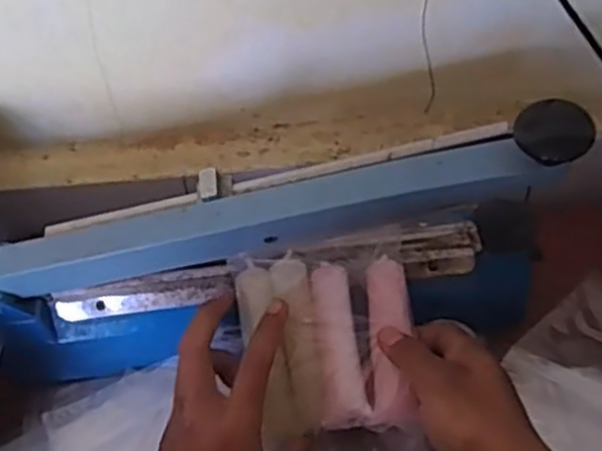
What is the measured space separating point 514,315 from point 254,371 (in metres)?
0.211

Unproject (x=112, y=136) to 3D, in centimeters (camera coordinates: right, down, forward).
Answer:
(-16.5, -7.7, 66.2)

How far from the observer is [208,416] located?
18.26 inches

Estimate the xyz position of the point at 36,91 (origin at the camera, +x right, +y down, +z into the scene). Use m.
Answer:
(-0.214, -0.109, 0.613)

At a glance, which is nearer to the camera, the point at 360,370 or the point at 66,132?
the point at 360,370

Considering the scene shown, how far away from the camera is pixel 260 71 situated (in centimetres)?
62.7

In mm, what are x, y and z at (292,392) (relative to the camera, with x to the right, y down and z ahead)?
(-6, 114, 519)

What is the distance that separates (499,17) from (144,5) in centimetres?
27.3

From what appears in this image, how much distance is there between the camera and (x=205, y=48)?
1.957 ft

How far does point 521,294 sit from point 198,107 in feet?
0.988

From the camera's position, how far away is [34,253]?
522 millimetres

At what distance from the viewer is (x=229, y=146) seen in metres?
0.656

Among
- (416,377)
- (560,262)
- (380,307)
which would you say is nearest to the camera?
(416,377)

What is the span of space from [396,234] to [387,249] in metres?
0.012

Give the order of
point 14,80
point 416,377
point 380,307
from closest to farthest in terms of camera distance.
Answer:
point 416,377
point 380,307
point 14,80

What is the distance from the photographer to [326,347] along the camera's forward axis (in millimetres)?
512

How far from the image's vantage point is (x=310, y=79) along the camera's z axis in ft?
2.111

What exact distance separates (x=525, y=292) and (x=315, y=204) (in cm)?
17.9

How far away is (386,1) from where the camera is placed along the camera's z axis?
0.577 meters

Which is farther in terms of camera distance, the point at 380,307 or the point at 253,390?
the point at 380,307

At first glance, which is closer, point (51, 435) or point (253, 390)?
point (253, 390)

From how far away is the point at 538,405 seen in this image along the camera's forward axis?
563 mm

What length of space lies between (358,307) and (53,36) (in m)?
0.308
